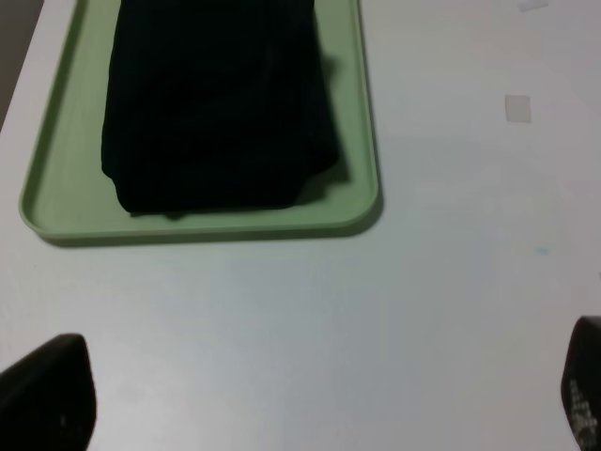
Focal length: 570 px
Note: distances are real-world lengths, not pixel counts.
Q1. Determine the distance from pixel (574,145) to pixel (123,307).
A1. The distance is about 14.2 inches.

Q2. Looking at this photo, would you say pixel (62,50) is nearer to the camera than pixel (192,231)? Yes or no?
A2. no

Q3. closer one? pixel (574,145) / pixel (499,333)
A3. Going with pixel (499,333).

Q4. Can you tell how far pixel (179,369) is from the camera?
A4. That's 14.6 inches.

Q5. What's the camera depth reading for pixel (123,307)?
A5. I'd say 15.6 inches.

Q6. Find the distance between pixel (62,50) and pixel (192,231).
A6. 9.2 inches or so.

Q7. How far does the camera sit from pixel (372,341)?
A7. 14.8 inches or so.

